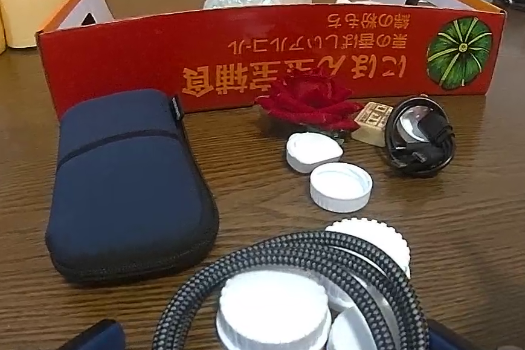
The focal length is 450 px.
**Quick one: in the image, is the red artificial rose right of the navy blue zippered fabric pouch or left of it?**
Right.

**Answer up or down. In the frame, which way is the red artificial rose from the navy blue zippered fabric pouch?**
Up.

